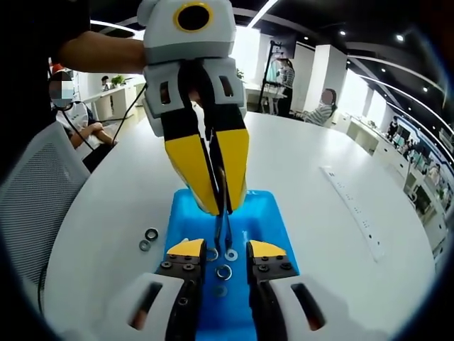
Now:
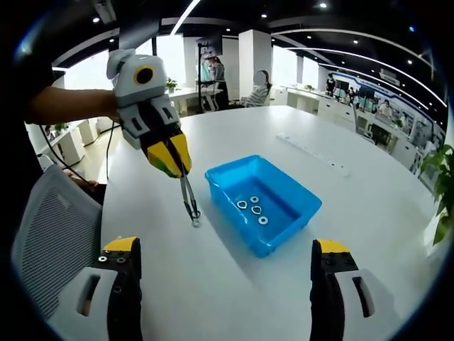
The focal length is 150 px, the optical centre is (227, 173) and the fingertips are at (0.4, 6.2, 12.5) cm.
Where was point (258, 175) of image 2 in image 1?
[260, 218]
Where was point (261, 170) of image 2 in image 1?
[265, 214]
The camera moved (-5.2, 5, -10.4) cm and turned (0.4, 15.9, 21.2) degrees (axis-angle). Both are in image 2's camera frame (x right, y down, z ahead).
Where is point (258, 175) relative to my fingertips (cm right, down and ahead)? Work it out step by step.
In image 1: (260, 218)
Lens distortion: small
Corrected for the turn = (260, 218) rotated by (-0.4, -15.9, -21.2) degrees = (232, 211)
Disparity in y = 211 - 175 = 36 px
Pixels from centre = 211 - 173 = 38 px
Depth = (focal length × move down - pixels from centre × move ahead) / disparity = (150 × 5 - 38 × (-10.4)) / 36 = (750 - (-395.2)) / 36 = 1145.2 / 36 = 31.8 cm
Right of the camera = (x - centre x) × depth / focal length = (258 - 227) × 31.8 / 150 = 6.6 cm
Down from the camera = (y - centre y) × depth / focal length = (175 - 173) × 31.8 / 150 = 0.4 cm
From the fingertips = (right, down, depth) - fingertips = (6.6, 0.4, 31.8) - (0.4, 6.2, 12.5) = (6.2, -5.8, 19.3) cm
Between the fingers? no
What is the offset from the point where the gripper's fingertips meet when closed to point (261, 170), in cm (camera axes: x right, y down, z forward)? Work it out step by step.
In image 1: (265, 214)
Lens distortion: small
Corrected for the turn = (265, 214) rotated by (-0.4, -15.9, -21.2) degrees = (235, 205)
Disparity in y = 205 - 170 = 35 px
Pixels from centre = 205 - 173 = 32 px
Depth = (focal length × move down - pixels from centre × move ahead) / disparity = (150 × 5 - 32 × (-10.4)) / 35 = (750 - (-332.8)) / 35 = 1082.8 / 35 = 30.9 cm
Right of the camera = (x - centre x) × depth / focal length = (261 - 227) × 30.9 / 150 = 7.0 cm
Down from the camera = (y - centre y) × depth / focal length = (170 - 173) × 30.9 / 150 = -0.6 cm
From the fingertips = (right, down, depth) - fingertips = (7.0, -0.6, 30.9) - (0.4, 6.2, 12.5) = (6.6, -6.8, 18.4) cm
Between the fingers? no
